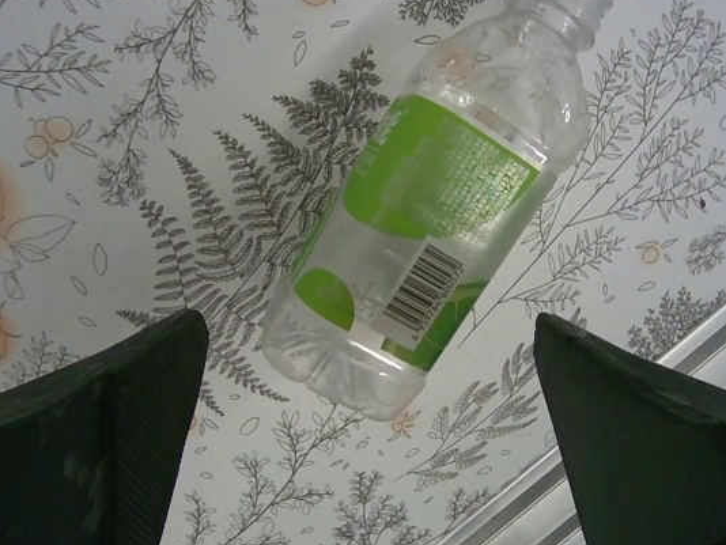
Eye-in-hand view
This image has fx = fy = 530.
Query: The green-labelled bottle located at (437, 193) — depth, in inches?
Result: 6.1 inches.
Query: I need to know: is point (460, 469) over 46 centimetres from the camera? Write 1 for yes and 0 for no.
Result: 0
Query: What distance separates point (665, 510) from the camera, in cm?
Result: 8.2 centimetres.
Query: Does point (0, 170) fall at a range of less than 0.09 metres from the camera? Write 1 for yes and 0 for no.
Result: 0
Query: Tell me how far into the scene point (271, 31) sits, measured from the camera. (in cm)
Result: 19.0 centimetres.
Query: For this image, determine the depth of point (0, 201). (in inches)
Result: 7.7 inches.
